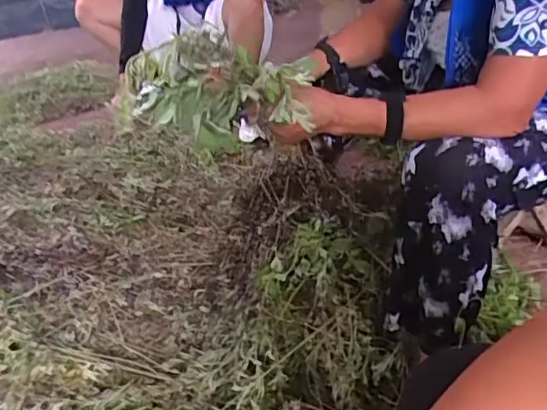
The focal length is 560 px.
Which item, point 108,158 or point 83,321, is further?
point 108,158

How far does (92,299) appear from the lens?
106.8 cm

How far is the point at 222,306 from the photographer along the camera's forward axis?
1.050 meters

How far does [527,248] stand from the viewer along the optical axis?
114.7 centimetres

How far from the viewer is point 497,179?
2.273 ft

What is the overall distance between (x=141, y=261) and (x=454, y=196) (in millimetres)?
707

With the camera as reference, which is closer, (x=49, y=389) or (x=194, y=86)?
(x=194, y=86)

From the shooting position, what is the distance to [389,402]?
82.3cm

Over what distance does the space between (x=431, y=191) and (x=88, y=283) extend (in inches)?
27.96

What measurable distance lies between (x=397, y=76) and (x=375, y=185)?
0.723 ft

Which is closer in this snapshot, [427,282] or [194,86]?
[194,86]

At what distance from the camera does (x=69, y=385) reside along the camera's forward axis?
0.906 metres

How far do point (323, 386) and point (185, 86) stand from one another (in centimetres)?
48.6

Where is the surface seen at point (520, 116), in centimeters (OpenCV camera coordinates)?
(31.8, -11.4, 72.5)

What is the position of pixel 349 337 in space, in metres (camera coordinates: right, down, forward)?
(0.116, 0.202, 0.858)

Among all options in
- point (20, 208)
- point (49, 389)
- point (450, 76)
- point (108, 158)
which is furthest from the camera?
point (108, 158)

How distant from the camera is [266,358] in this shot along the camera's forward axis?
868mm

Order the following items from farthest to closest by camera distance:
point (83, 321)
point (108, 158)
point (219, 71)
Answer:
point (108, 158) > point (83, 321) > point (219, 71)

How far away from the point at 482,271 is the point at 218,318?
1.659ft

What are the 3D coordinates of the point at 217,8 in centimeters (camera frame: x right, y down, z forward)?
(-16.2, -57.1, 163.5)

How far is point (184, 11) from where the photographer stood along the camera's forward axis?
6.326ft

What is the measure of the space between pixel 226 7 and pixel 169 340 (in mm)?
1016

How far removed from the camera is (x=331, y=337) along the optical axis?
850 millimetres
